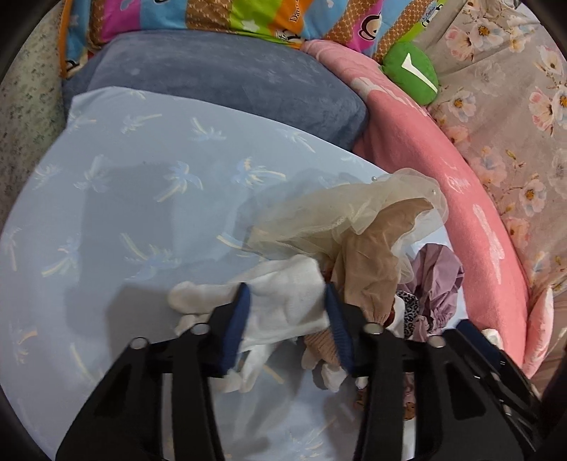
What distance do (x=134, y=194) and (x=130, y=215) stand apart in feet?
0.071

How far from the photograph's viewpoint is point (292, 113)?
1.438 ft

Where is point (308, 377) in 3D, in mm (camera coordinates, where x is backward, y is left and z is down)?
(-140, -15, 112)

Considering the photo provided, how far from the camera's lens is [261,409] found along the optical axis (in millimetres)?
115

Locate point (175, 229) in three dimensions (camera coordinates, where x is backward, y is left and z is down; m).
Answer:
(-0.155, 0.089, -0.002)

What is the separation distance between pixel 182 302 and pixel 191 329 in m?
0.056

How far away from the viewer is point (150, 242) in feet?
0.465

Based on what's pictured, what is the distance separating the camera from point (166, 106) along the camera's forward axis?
0.703 feet

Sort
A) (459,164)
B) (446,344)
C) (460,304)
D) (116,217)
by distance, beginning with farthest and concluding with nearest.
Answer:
(459,164) → (460,304) → (116,217) → (446,344)

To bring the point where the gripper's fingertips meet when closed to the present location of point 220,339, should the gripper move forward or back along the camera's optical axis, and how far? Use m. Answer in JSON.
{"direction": "back", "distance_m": 0.059}

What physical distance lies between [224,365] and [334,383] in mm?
113

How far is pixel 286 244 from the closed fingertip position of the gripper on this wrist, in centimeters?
4.4

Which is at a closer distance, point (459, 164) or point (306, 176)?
point (306, 176)

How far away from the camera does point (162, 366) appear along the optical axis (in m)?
0.061

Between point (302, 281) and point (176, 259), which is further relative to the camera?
point (176, 259)

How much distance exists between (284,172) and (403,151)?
16.58 inches

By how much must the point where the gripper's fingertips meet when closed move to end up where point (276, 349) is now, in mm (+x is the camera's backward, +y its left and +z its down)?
(-12, 9, 52)

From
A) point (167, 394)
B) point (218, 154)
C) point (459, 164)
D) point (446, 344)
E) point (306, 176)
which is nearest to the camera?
point (446, 344)

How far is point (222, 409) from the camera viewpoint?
4.16 inches

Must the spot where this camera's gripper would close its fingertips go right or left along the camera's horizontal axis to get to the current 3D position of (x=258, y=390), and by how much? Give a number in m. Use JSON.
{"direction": "left", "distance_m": 0.021}

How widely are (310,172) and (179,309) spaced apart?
0.656 ft

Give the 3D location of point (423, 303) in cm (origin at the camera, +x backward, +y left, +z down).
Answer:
(-17.3, -13.0, 6.9)

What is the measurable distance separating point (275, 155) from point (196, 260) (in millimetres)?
151

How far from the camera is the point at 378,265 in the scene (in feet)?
0.479

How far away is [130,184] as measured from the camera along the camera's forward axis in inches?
6.04

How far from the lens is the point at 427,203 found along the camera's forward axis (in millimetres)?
151
